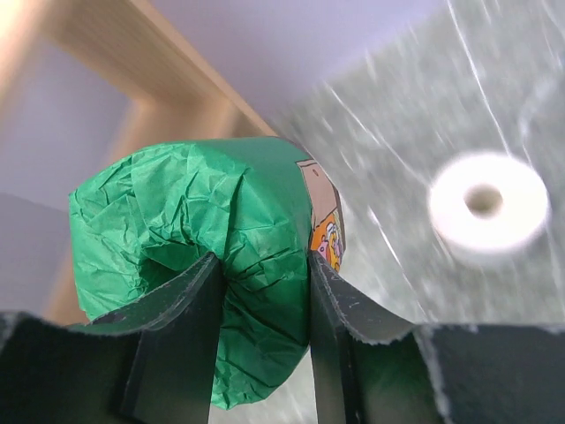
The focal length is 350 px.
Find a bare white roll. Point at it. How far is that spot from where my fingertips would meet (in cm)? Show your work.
Where the fingertips would meet: pixel (267, 255), depth ≈ 14.9 cm
Bare white roll: pixel (489, 209), depth ≈ 37.2 cm
Ahead = object depth - fingertip depth = 37.2 - 14.9 = 22.3 cm
Right of the fingertips ≈ 23.2 cm
Down from the fingertips ≈ -2.2 cm
Distance = sqrt(ahead^2 + right^2 + down^2) = sqrt(22.3^2 + 23.2^2 + (-2.2)^2) = 32.3 cm
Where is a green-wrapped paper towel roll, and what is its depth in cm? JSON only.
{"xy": [250, 200], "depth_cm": 11.8}
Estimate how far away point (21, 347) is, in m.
0.034
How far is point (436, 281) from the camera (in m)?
0.461
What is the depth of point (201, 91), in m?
0.439
